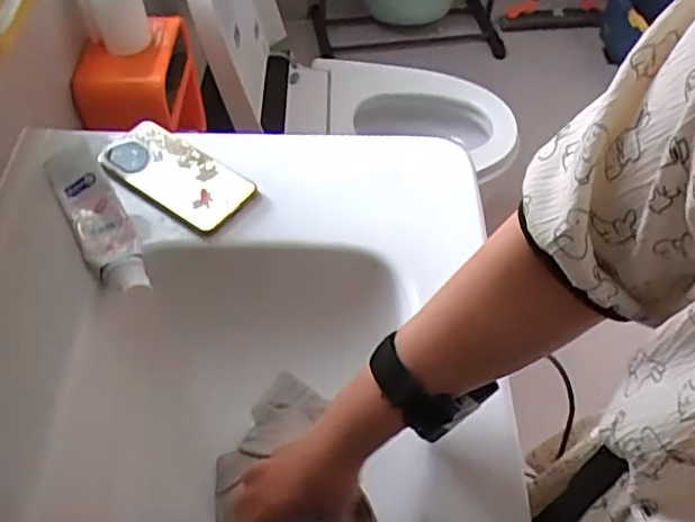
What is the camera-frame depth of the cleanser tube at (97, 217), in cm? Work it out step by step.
Opposite edges: (66, 147), (130, 289)
Physical size across the line of sight ≈ 15.0 cm
Size in pixels = √((130 − 66)² + (289 − 147)²) = 156 px
Focal length ≈ 630 px
Distance from the camera = focal length × physical size ÷ size in pixels = 630 × 15.0 ÷ 156 = 60.6 cm
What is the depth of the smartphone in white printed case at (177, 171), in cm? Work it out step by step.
Opposite edges: (112, 141), (233, 215)
Physical size across the line of sight ≈ 14.3 cm
Size in pixels = √((233 − 112)² + (215 − 141)²) = 142 px
Distance from the camera = focal length × physical size ÷ size in pixels = 630 × 14.3 ÷ 142 = 63.4 cm
